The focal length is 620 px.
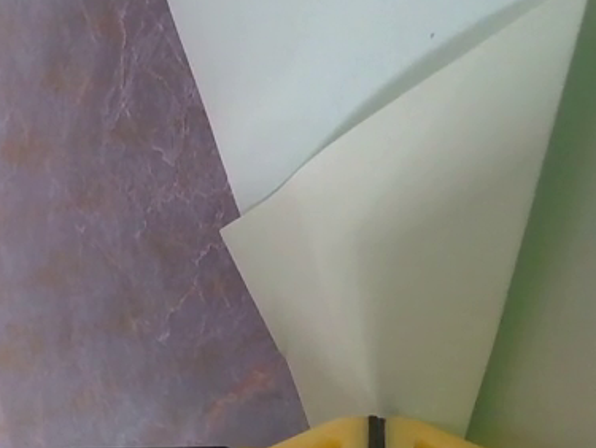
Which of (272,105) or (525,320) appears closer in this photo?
(525,320)

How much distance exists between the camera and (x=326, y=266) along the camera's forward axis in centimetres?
10.4

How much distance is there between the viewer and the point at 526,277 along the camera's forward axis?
7.4 centimetres

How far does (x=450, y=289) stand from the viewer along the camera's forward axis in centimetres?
8.3

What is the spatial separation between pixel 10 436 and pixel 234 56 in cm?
62.9

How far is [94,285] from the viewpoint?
24.6cm

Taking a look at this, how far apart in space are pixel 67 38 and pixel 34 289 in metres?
0.19

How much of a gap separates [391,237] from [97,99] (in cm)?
13.5

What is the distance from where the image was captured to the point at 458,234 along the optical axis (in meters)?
0.08

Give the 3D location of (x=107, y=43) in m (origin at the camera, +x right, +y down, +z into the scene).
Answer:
(-0.052, -0.050, 0.178)

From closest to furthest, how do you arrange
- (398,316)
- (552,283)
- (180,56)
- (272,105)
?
(552,283) < (398,316) < (272,105) < (180,56)

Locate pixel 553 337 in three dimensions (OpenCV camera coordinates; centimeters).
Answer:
(3.1, 1.4, 7.3)

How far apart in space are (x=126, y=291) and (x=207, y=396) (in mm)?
57

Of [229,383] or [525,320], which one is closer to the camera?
[525,320]

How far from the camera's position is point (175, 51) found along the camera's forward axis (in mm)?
143

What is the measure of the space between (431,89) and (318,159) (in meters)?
0.03

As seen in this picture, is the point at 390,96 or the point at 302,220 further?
the point at 302,220

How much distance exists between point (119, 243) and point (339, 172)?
12.9 cm

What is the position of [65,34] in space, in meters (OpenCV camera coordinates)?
(-0.073, -0.061, 0.208)

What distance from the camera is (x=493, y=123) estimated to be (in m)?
0.07

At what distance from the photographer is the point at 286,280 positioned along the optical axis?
0.12 meters

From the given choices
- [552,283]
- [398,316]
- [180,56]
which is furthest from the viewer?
[180,56]

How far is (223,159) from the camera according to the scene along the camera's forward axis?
0.14m
